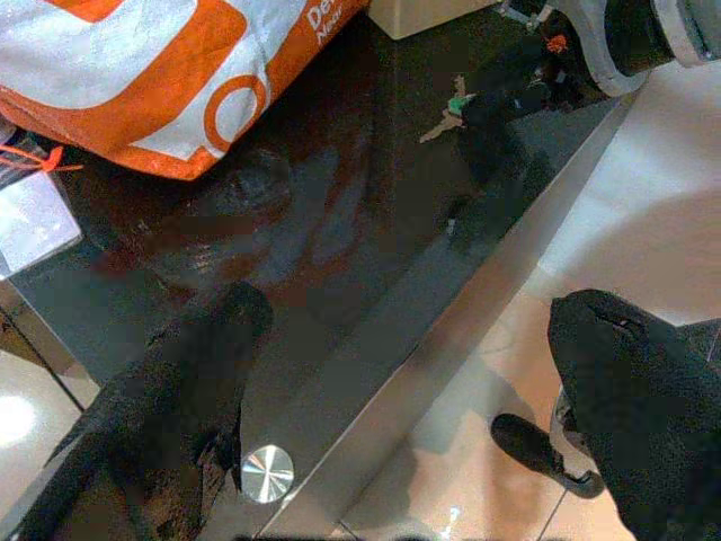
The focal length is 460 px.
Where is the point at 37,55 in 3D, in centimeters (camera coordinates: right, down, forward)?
(-16.6, -11.3, 22.9)

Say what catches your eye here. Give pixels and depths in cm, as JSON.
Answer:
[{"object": "keys", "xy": [453, 122], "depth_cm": 35.0}]

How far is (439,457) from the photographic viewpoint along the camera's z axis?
737 millimetres

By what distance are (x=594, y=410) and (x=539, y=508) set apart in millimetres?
732

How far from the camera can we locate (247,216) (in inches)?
12.69

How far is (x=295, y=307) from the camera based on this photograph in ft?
0.949

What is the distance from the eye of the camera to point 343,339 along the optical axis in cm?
27.8

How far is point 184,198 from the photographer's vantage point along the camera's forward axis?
32.9 centimetres

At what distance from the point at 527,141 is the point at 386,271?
0.150 metres

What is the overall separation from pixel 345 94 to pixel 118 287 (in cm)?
22.6

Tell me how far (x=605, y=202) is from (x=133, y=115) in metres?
0.588

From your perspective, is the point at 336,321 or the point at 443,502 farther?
the point at 443,502

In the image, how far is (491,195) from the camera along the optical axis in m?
0.320

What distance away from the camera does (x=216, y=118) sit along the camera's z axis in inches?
11.99

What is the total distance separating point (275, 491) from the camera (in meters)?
0.238

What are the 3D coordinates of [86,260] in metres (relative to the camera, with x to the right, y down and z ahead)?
(-0.188, -0.010, 0.306)

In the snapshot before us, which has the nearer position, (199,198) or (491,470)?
(199,198)

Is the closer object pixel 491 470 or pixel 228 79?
pixel 228 79
